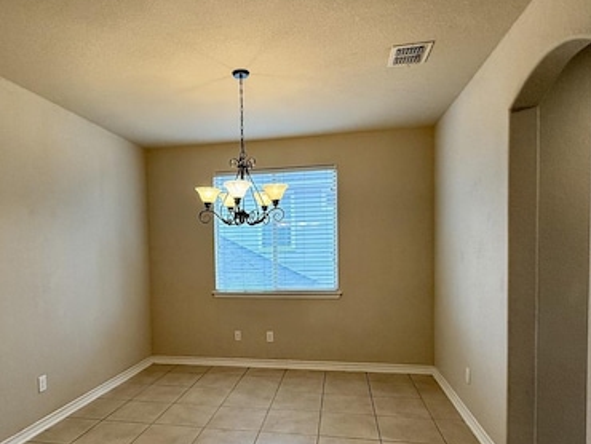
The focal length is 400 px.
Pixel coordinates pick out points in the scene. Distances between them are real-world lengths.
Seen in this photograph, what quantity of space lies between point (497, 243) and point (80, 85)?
310cm

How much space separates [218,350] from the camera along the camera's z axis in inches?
182

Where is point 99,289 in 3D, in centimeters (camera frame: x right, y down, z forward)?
(-196, 68, 370)

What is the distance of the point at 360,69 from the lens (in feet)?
9.79

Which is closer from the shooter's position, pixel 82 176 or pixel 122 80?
pixel 122 80

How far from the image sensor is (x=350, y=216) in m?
4.56

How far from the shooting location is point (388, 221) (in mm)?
4519

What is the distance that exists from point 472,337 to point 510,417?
30.3 inches

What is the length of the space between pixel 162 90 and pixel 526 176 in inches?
100.0

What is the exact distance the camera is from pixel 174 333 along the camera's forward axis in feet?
15.3

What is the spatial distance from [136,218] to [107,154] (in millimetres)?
825

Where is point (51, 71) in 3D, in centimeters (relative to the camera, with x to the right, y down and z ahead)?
(-167, -101, 269)

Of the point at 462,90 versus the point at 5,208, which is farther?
the point at 462,90

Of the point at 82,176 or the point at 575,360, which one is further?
the point at 82,176

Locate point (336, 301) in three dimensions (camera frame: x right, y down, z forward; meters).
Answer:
(0.43, 0.93, 4.51)

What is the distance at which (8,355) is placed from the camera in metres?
2.52

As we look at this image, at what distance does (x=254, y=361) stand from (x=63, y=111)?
10.6ft

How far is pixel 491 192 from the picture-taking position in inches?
111

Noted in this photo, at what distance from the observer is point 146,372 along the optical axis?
4.26m

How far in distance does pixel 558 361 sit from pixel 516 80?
5.36 ft

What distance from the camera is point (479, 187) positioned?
3.03 m
